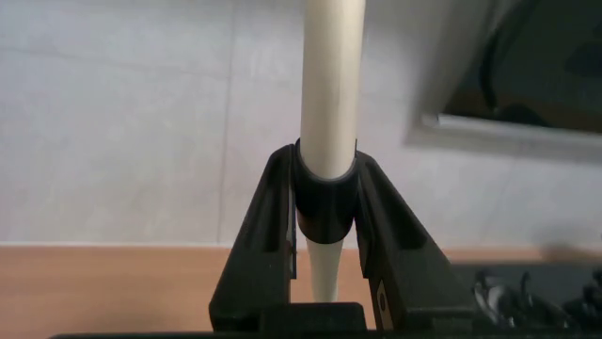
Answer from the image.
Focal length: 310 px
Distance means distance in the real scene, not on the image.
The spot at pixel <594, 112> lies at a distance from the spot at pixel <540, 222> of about 17 inches.
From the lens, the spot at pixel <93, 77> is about 22 inches away.
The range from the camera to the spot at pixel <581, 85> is 25 inches.
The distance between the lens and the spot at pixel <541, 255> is 39 inches.
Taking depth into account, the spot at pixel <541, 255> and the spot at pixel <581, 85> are 24 inches apart.
